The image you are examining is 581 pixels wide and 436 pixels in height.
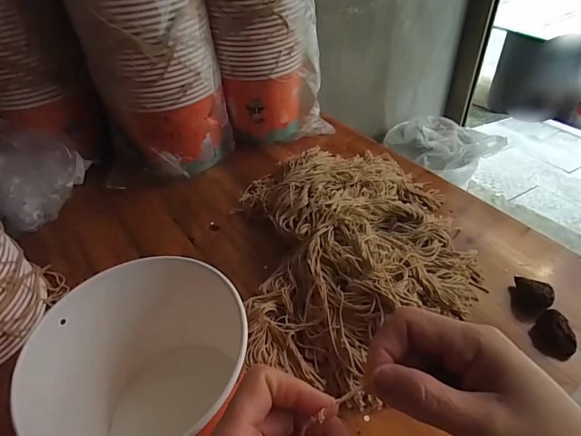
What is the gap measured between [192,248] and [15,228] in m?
0.256

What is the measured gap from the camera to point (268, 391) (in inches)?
7.79

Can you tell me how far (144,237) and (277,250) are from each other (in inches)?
7.57

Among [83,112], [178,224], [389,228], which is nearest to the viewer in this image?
[389,228]

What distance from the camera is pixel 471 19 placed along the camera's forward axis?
123.9 cm

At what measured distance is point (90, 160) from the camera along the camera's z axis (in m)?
0.655

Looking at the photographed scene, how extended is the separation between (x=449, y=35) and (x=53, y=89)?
114.9 centimetres

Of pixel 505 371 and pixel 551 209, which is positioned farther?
pixel 551 209

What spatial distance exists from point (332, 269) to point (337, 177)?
0.142m

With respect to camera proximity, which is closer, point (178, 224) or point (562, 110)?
point (178, 224)

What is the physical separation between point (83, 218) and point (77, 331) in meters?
0.294

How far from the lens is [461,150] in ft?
3.710

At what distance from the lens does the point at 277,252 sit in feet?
1.672

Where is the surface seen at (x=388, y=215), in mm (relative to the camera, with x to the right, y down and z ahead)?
(127, -4, 498)

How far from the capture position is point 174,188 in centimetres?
61.2

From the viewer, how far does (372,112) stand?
1.249 meters

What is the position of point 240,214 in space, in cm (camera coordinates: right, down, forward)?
(-7.5, -0.5, 56.7)

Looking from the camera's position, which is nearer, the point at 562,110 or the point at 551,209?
the point at 551,209

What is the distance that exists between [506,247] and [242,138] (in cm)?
47.6

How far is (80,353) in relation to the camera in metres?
0.331

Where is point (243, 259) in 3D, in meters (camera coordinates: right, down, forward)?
(-0.062, 0.055, 0.506)

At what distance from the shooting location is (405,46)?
116.4 cm

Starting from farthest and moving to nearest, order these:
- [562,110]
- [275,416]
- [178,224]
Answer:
[562,110], [178,224], [275,416]
